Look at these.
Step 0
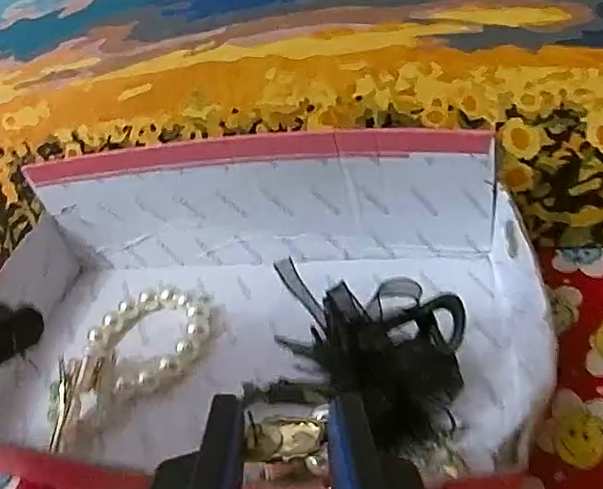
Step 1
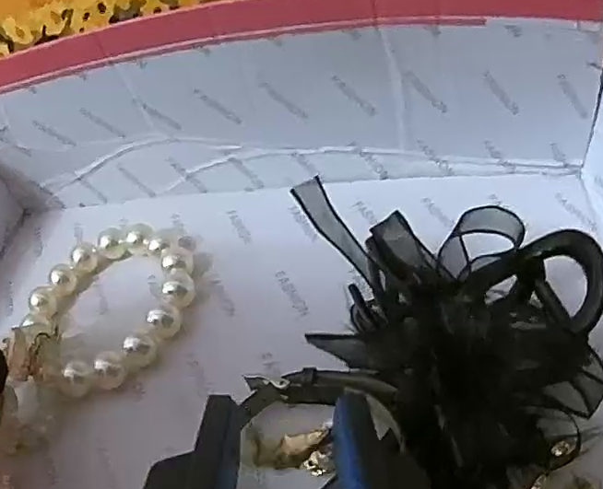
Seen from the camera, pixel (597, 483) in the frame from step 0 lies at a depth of 7.6 inches.
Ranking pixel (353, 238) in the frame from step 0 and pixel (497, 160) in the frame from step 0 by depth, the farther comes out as pixel (353, 238) in the frame from step 0.
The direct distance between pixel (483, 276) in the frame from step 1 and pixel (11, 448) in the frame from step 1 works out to 6.4 inches.
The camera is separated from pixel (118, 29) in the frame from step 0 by 11.1 inches.
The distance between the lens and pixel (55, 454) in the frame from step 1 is 6.7 inches.
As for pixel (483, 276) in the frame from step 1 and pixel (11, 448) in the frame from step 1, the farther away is pixel (11, 448) in the frame from step 1.
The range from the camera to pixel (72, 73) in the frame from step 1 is 8.0 inches.
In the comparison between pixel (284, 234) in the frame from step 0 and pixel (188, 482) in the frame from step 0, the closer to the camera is pixel (188, 482) in the frame from step 0.
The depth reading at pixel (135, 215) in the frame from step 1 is 9.8 inches.
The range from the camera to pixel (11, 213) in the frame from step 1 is 10.3 inches.
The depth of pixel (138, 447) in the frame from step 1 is 6.6 inches.
